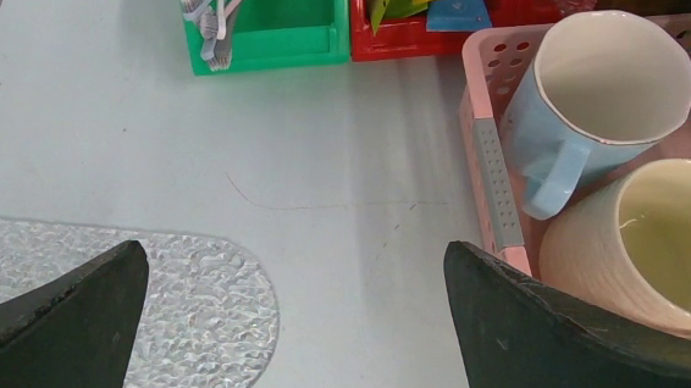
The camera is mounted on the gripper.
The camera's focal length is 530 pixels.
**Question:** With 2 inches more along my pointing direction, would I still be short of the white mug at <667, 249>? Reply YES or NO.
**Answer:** YES

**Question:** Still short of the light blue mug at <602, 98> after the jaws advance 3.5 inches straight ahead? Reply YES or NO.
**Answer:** YES

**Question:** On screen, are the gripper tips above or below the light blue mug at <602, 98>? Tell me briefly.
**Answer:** The gripper tips appear below the light blue mug at <602, 98> in the photo.

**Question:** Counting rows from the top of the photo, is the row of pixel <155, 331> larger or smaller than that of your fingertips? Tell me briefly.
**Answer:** The row number is larger for pixel <155, 331>.

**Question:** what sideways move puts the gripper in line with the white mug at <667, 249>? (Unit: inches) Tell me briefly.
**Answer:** Should be 9.7 inches to the right.

